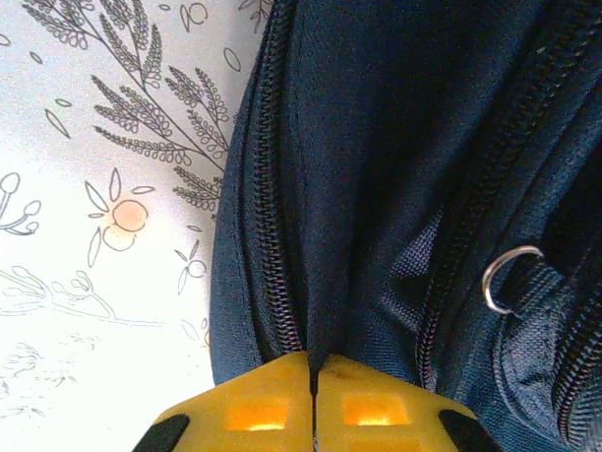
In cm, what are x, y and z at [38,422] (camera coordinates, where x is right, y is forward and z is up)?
(-8.7, 12.7, -6.6)

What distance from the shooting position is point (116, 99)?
0.382 ft

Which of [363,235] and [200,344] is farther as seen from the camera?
[200,344]

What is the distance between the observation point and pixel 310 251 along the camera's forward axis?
101 millimetres

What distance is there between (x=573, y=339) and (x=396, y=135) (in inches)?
3.09

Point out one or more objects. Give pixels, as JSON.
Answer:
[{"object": "metal ring", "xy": [510, 279]}]

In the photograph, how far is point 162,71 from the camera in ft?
0.393

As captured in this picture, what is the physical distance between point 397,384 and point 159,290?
93 mm

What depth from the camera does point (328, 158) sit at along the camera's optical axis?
10.1 cm

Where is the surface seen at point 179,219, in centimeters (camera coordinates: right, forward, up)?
(-4.2, 13.2, 0.2)

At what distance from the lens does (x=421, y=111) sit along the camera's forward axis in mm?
116

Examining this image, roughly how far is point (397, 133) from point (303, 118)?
1.29 inches

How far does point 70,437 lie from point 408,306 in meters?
0.125

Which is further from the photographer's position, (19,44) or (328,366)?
(19,44)

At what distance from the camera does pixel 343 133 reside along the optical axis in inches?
4.04

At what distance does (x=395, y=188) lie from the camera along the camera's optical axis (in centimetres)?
11.8

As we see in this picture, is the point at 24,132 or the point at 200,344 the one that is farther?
the point at 200,344

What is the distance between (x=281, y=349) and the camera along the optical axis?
109 millimetres
